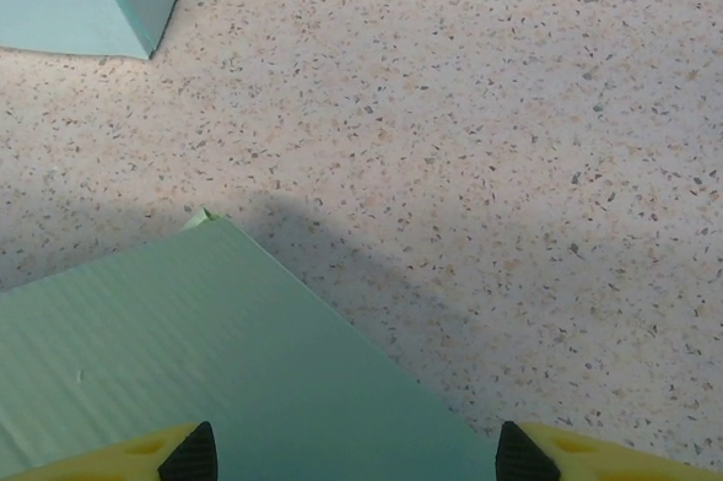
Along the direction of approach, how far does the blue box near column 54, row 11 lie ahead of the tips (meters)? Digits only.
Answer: 0.202
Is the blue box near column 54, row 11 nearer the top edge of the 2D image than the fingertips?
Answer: yes
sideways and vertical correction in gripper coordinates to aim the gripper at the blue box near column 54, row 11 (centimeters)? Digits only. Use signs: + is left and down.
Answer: [15.0, -8.2]
